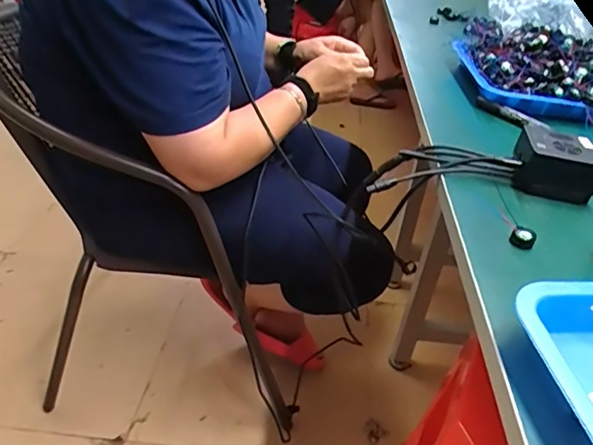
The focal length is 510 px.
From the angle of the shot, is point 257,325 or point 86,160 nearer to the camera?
point 86,160

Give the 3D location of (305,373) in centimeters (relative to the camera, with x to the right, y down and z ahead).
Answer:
(2.0, 35.0, 118.7)

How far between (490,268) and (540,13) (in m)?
1.030

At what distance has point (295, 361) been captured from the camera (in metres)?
1.194

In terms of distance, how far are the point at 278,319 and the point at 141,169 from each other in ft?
1.769

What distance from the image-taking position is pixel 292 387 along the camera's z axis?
3.820 ft

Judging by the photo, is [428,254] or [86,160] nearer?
[86,160]

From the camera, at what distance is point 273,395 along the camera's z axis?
3.729 ft

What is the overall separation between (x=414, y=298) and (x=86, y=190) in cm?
74.2

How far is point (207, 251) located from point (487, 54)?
572 mm

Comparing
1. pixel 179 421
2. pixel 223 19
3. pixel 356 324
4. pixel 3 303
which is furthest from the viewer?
pixel 3 303

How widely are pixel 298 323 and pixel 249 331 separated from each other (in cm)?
17.0

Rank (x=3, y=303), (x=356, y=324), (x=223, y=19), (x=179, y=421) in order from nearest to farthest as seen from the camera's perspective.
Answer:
(x=223, y=19)
(x=179, y=421)
(x=356, y=324)
(x=3, y=303)

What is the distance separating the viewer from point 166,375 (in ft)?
4.025

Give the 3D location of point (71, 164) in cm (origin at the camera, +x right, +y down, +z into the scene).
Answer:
(-34.0, -8.8, 79.8)

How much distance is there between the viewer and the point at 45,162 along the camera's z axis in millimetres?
810

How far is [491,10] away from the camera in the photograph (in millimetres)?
1218

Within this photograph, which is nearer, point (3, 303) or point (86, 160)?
point (86, 160)

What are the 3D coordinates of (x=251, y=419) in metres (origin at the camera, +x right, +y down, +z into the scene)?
(-0.098, 0.438, 1.141)

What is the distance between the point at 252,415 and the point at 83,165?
0.663m

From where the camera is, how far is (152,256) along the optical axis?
0.967m

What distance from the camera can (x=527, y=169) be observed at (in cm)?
52.3

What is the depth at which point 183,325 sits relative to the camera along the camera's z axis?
1.404 m
